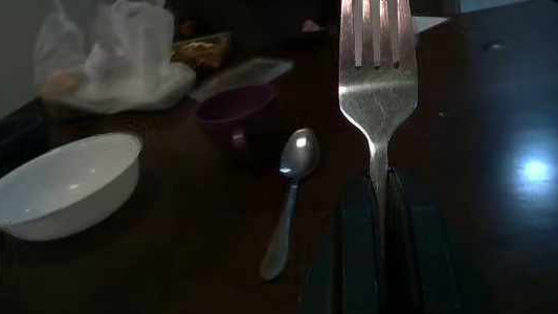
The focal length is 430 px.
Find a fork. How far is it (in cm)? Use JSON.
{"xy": [377, 54], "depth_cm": 12.6}
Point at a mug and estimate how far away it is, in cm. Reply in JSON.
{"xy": [232, 128], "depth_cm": 43.5}
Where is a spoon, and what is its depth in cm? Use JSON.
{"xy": [300, 155], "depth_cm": 43.1}
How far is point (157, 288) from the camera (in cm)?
33.1
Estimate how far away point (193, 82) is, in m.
0.723
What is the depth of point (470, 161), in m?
0.396
